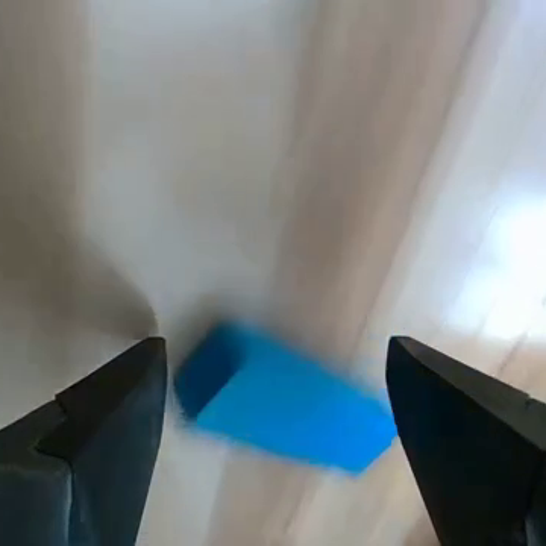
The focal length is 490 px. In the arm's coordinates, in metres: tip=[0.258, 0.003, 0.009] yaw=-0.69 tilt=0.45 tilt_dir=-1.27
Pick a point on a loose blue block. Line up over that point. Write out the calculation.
Loose blue block: at (281, 401)
Spot straight below the gripper: (260, 338)
Gap right in the image: about 0.004 m
Gap up in the image: about -0.019 m
Image right, in the arm's axes = (cos(yaw), sin(yaw)) = (cos(-0.69), sin(-0.69)) = (0.771, -0.637)
Image up, in the arm's axes = (-sin(yaw), cos(yaw)) = (0.637, 0.771)
Move = gap right * image right + gap up * image up = 0.004 * (0.771, -0.637) + (-0.019) * (0.637, 0.771) = (-0.009, -0.017) m
Goal = tip + move = (0.258, 0.003) + (-0.009, -0.017) = (0.249, -0.014) m
Length of the move = sqrt((-0.009)^2 + (-0.017)^2) = 0.019 m
Lined up to begin with (within 0.02 m)? 0.019 < 0.02, so yes
